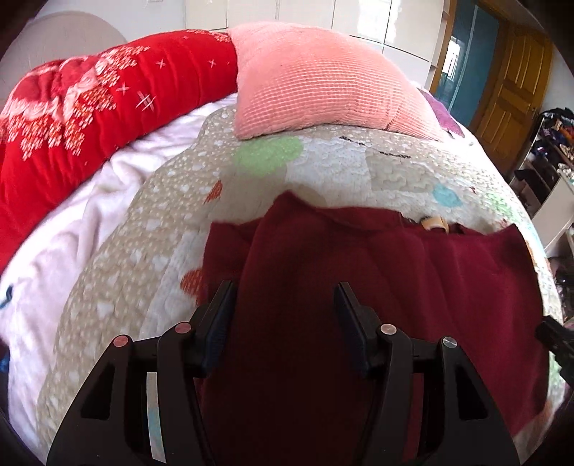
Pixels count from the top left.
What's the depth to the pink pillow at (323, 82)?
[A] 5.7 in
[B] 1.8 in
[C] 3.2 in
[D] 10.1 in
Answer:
[D] 10.1 in
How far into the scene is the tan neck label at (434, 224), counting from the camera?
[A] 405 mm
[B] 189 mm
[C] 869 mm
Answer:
[B] 189 mm
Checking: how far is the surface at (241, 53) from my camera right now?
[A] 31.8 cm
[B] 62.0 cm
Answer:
[A] 31.8 cm
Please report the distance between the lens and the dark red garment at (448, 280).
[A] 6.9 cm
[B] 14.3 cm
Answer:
[B] 14.3 cm
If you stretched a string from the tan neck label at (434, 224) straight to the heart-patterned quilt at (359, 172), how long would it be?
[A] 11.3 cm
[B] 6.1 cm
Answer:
[A] 11.3 cm
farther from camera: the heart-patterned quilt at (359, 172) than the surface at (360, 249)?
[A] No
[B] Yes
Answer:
[B] Yes
